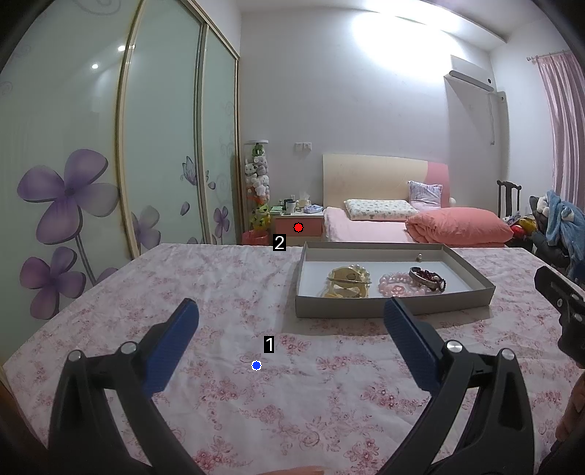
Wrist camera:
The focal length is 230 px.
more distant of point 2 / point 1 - point 2
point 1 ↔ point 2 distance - 189 cm
